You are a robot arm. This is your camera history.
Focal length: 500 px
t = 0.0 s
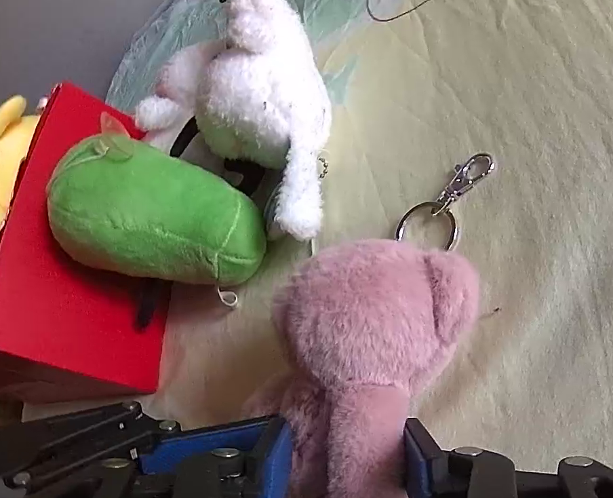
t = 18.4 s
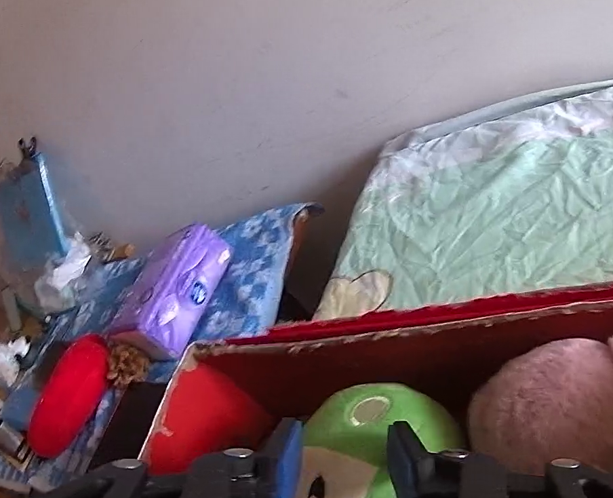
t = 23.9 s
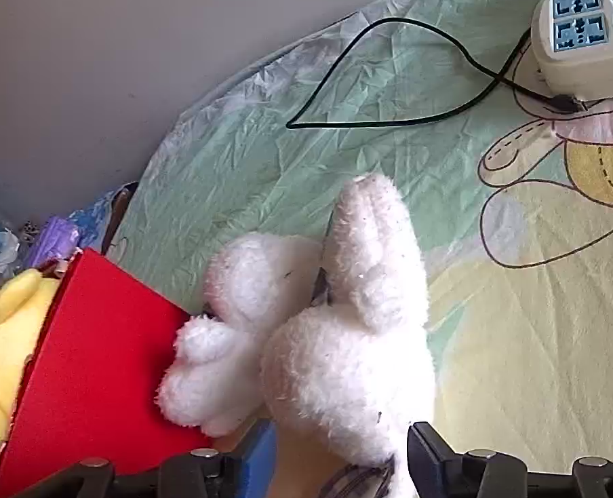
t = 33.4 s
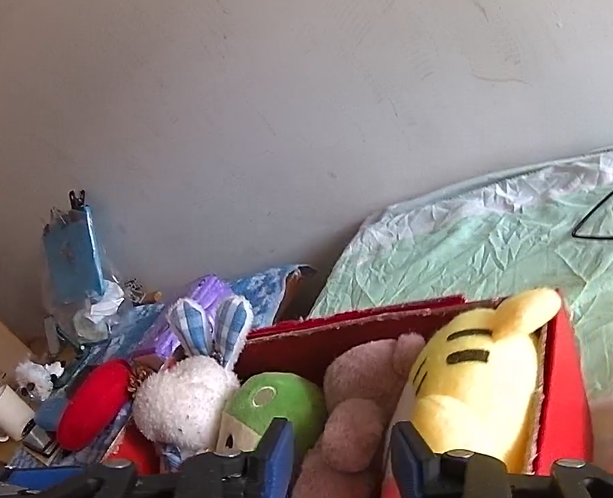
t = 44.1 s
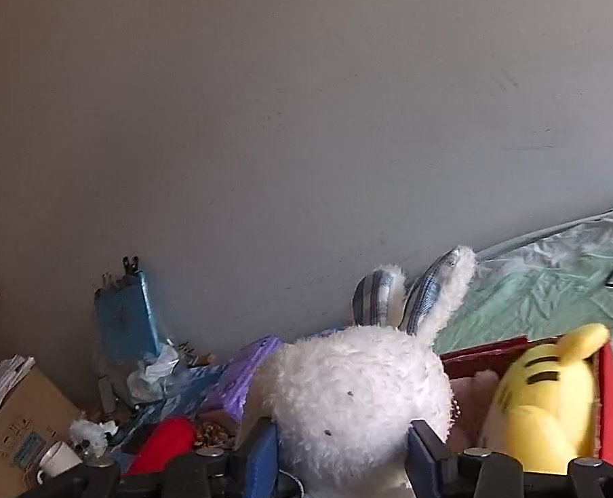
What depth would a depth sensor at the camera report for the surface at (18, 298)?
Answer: 59.7 in.
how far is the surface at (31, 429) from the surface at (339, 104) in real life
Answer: 43.3 in.
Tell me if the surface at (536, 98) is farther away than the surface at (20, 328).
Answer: No.
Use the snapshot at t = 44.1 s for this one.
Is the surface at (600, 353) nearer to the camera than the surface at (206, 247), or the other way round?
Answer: The surface at (600, 353).
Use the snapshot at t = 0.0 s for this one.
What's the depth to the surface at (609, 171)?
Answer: 6.6 in.
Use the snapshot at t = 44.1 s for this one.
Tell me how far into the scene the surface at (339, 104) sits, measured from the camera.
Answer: 28.7 in.
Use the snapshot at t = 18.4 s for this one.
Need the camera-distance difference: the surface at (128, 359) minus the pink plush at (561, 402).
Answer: 16.2 in.
